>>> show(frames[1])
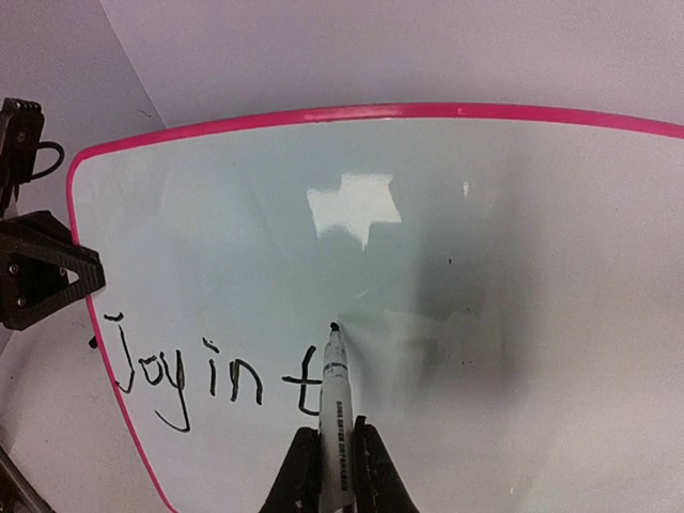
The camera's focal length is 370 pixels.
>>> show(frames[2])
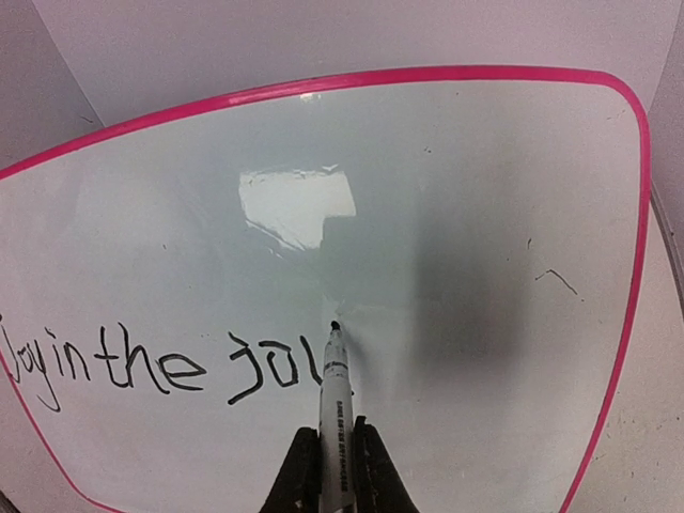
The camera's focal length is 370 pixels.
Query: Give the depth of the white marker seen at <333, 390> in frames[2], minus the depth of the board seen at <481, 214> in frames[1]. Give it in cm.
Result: -2.8 cm.
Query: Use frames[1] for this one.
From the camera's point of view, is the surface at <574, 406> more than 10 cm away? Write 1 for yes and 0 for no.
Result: 1
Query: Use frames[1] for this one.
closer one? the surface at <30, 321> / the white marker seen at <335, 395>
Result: The white marker seen at <335, 395>.
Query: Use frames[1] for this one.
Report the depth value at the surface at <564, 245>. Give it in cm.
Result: 13.1 cm.
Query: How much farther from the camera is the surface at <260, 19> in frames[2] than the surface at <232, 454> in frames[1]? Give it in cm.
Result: 30.2 cm.
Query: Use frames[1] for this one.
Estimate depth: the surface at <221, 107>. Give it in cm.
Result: 74.6 cm.
